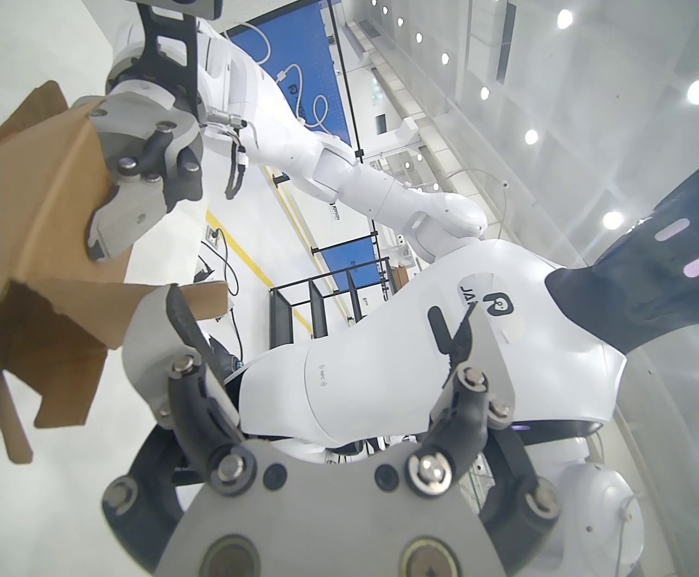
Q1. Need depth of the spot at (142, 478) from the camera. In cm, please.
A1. Roughly 7 centimeters.

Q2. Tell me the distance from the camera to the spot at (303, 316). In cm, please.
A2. Roughly 306 centimeters.

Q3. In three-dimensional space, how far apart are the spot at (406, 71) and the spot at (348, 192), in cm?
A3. Roughly 645 centimeters.

